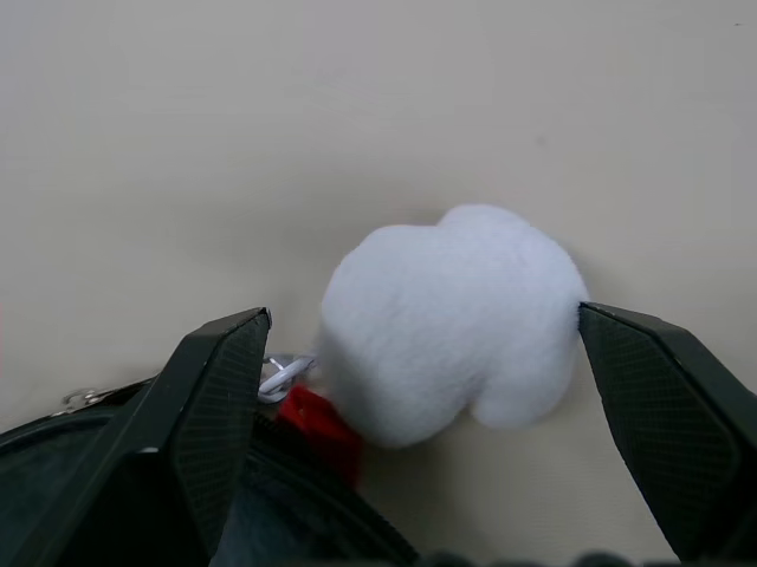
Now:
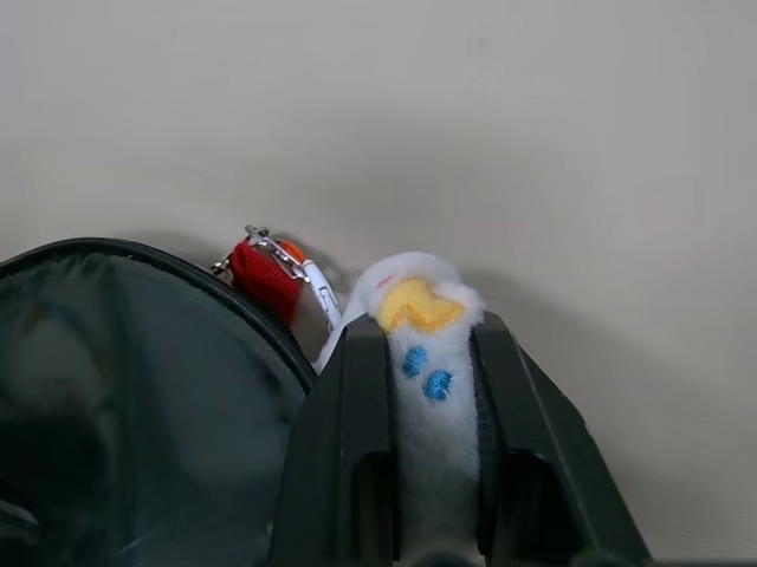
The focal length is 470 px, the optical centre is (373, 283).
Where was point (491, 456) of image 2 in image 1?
on the gripper
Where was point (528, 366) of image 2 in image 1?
on the gripper
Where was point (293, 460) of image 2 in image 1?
on the gripper
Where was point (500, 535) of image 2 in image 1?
on the gripper
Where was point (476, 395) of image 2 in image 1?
on the gripper
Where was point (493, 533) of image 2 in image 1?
on the gripper
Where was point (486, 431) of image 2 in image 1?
on the gripper
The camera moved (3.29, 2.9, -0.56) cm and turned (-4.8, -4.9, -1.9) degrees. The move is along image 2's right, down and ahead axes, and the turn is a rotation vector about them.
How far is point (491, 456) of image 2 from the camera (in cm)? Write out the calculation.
Same point in image 1: it moves with the camera, so can't triangulate
Estimated depth ≈ 6.2 cm
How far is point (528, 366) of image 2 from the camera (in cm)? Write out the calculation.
Same point in image 1: it moves with the camera, so can't triangulate
Estimated depth ≈ 7.1 cm
